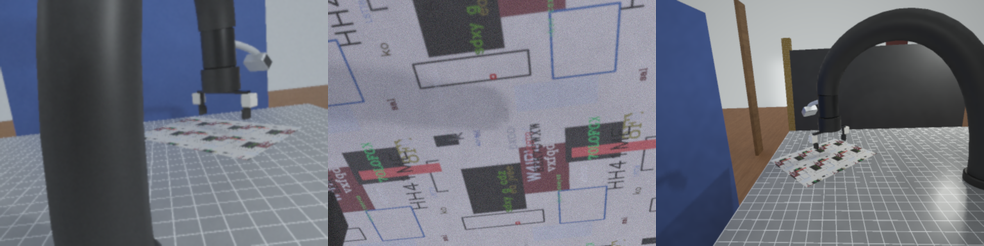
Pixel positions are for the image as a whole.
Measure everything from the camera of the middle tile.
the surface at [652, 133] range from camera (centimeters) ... 17.5
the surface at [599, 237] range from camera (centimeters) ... 22.6
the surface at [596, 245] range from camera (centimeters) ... 23.2
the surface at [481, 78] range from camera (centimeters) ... 15.5
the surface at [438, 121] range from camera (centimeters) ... 16.9
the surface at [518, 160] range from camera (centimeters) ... 18.5
